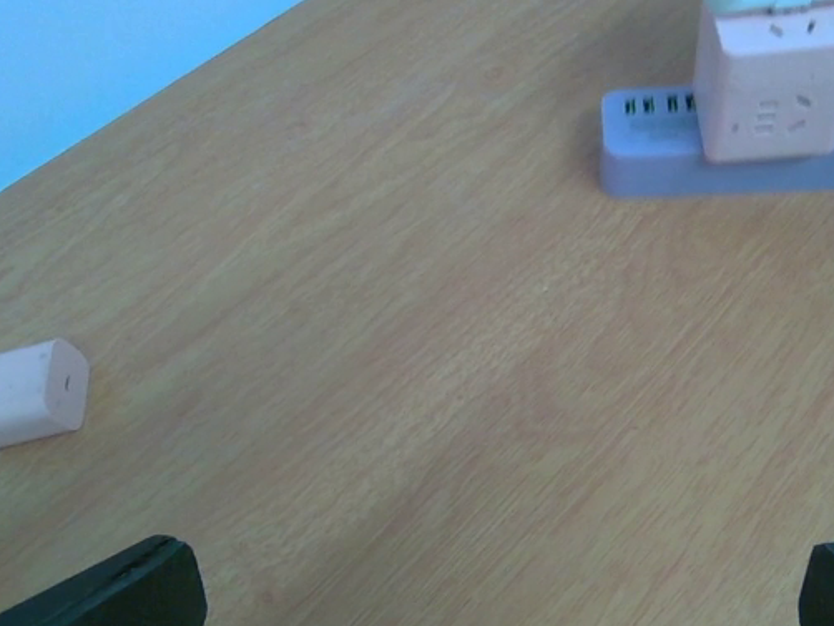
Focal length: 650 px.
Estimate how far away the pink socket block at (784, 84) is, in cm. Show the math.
Actual span ≈ 6.4 cm
Edges: (781, 13), (787, 156)
Span in the image = √((787 - 781)² + (156 - 13)²) = 143 px
Distance = focal length × actual span / span in the image = 650 × 6.4 / 143 = 29.1 cm
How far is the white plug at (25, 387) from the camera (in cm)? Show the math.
Actual span ≈ 4.2 cm
Edges: (16, 349), (38, 438)
Span in the image = √((38 - 16)² + (438 - 349)²) = 92 px
Distance = focal length × actual span / span in the image = 650 × 4.2 / 92 = 29.7 cm
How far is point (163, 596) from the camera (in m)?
0.086
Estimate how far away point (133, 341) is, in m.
0.329
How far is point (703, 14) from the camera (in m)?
0.278
